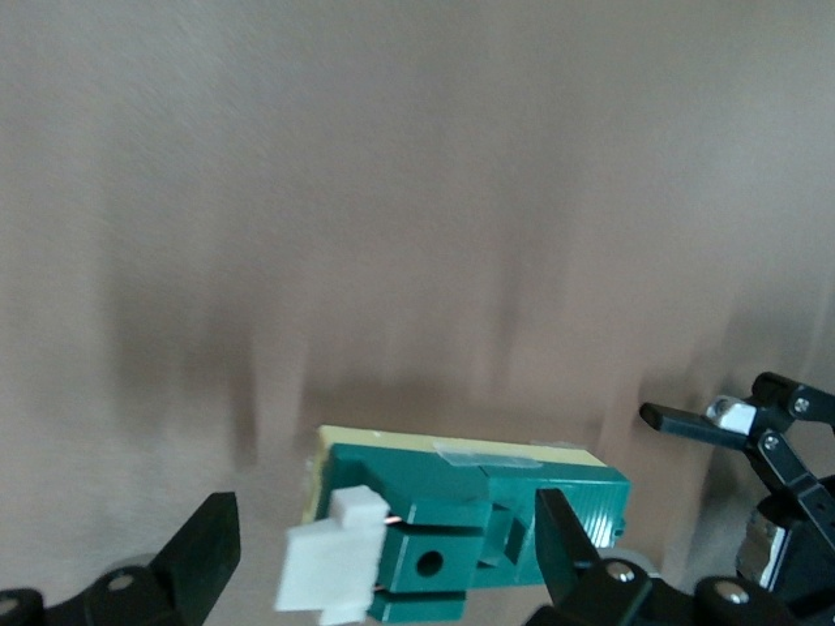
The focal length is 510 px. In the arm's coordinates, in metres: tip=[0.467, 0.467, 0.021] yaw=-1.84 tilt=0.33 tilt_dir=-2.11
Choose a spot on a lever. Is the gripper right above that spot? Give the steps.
Lever: at (333, 566)
Going straight down, the gripper lands at: (387, 498)
Offset right in the picture ≈ -0.021 m
Offset up in the picture ≈ -0.004 m
Picture right, in the arm's axes = (cos(yaw), sin(yaw)) = (cos(-1.84), sin(-1.84)) = (-0.266, -0.964)
Picture up, in the arm's axes = (-sin(yaw), cos(yaw)) = (0.964, -0.266)
Move = offset right × picture right + offset up × picture up = -0.021 × (-0.266, -0.964) + (-0.004) × (0.964, -0.266) = (0.002, 0.021) m
Goal = tip + move = (0.467, 0.467) + (0.002, 0.021) = (0.469, 0.488) m
Distance to move = √(0.002² + 0.021²) = 0.021 m
Lined up (within 0.02 m)? 0.021 ≥ 0.02, so no
